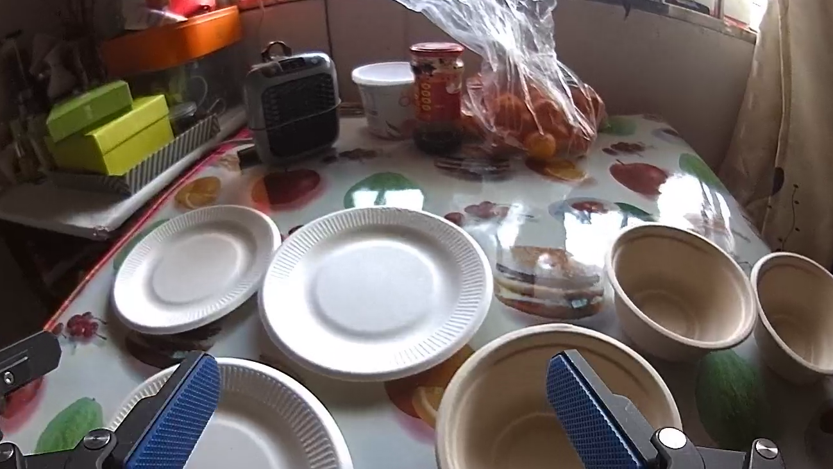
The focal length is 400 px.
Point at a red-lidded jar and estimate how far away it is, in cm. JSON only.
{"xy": [437, 62], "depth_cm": 42.1}
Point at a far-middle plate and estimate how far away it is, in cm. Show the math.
Position in the image: (369, 291)
Edge pixels: (260, 293), (491, 293)
Size in the image = 491 - 260 = 231 px
True size ≈ 17.1 cm
Distance from the camera = focal length · true size / size in the image = 400 · 17.1 / 231 = 29.6 cm
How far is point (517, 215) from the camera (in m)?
0.371
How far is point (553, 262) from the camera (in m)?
0.315
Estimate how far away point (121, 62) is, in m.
0.601
